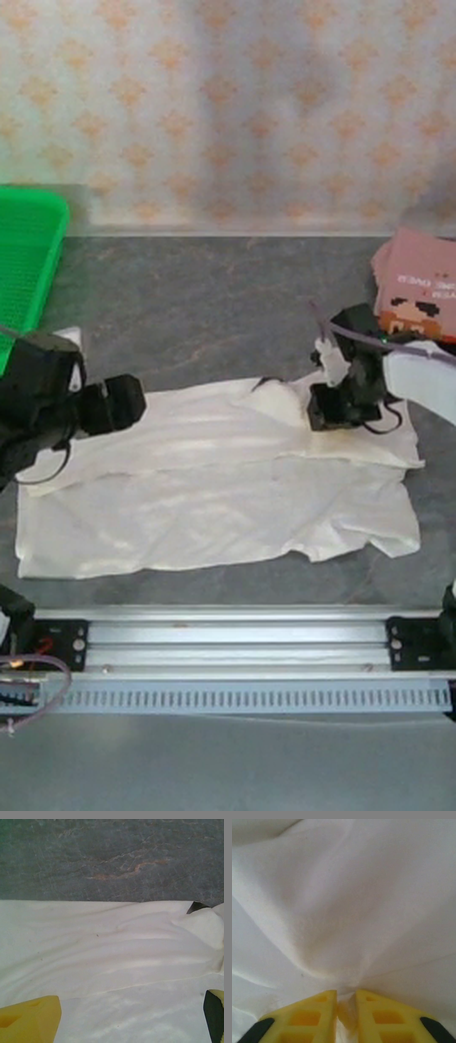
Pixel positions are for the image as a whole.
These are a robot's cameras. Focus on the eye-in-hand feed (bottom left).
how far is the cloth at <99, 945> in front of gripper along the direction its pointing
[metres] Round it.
0.18
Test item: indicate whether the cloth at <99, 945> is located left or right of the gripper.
left
